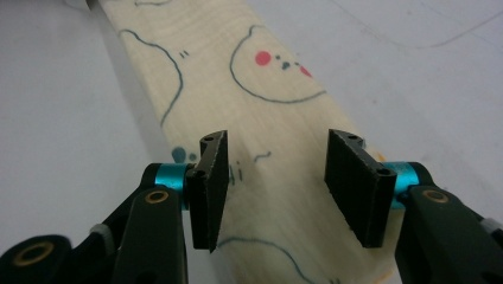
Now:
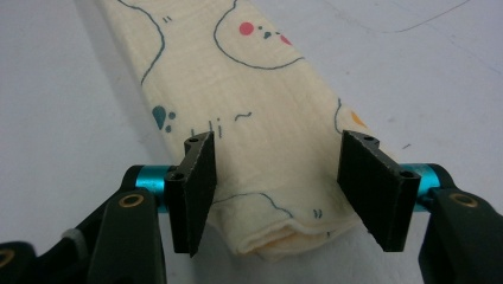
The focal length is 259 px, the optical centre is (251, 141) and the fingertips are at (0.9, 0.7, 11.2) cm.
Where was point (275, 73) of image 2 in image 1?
[294, 108]
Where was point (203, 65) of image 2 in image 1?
[221, 102]
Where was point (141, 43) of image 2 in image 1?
[160, 82]
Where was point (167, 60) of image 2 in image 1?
[186, 100]
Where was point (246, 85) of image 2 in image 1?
[263, 122]
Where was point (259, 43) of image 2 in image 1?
[277, 74]
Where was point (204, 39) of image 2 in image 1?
[221, 72]
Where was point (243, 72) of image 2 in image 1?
[261, 107]
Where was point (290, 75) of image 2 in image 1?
[309, 112]
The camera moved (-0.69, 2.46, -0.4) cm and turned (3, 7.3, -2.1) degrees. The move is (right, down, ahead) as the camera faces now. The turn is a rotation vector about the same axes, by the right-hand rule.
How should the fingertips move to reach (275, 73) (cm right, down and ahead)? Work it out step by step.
Match in image 1: (294, 108)
Lens distortion: small
With the camera's turn undone = (294, 108) rotated by (-3, -7.3, 2.1) degrees = (261, 123)
Disparity in y = 123 - 73 = 50 px
Pixels from centre = 123 - 141 = -18 px
Depth = (focal length * move down - pixels from centre * move ahead) / disparity = (259 * 2.46 - (-18) * (-0.4)) / 50 = (637.14 - 7.2) / 50 = 629.94 / 50 = 12.6 cm
Right of the camera = (x - centre x) * depth / focal length = (275 - 251) * 12.6 / 259 = 1.2 cm
Down from the camera = (y - centre y) * depth / focal length = (73 - 141) * 12.6 / 259 = -3.3 cm
From the fingertips = (right, down, depth) - fingertips = (1.2, -3.3, 12.6) - (0.9, 0.7, 11.2) = (0.3, -4.0, 1.4) cm
Between the fingers? no
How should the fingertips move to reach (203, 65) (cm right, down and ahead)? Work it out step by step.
Match in image 1: (221, 102)
Lens distortion: small
With the camera's turn undone = (221, 102) rotated by (-3, -7.3, 2.1) degrees = (188, 113)
Disparity in y = 113 - 65 = 48 px
Pixels from centre = 113 - 141 = -28 px
Depth = (focal length * move down - pixels from centre * move ahead) / disparity = (259 * 2.46 - (-28) * (-0.4)) / 48 = (637.14 - 11.2) / 48 = 625.94 / 48 = 13.0 cm
Right of the camera = (x - centre x) * depth / focal length = (203 - 251) * 13.0 / 259 = -2.4 cm
Down from the camera = (y - centre y) * depth / focal length = (65 - 141) * 13.0 / 259 = -3.8 cm
From the fingertips = (right, down, depth) - fingertips = (-2.4, -3.8, 13.0) - (0.9, 0.7, 11.2) = (-3.3, -4.5, 1.8) cm
Between the fingers? no
